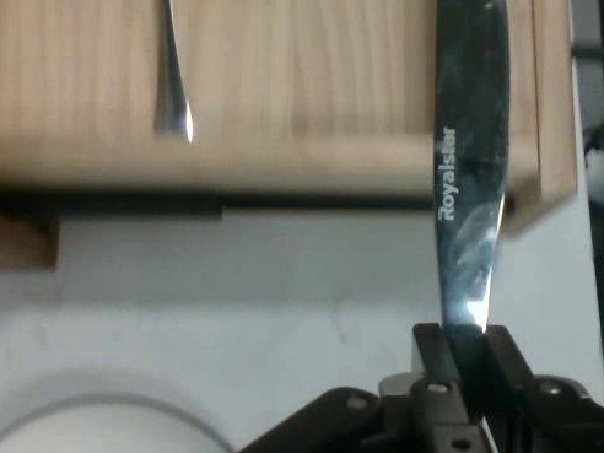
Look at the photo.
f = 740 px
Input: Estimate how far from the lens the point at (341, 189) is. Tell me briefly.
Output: Looks like 38.7cm.
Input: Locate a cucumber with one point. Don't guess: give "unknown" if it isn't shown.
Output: unknown
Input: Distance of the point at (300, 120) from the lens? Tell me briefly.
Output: Approximately 44.5cm.
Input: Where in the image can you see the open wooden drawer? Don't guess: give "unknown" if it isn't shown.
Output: (252, 165)
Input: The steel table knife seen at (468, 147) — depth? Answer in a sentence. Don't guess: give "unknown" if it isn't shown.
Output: I'd estimate 17.3cm.
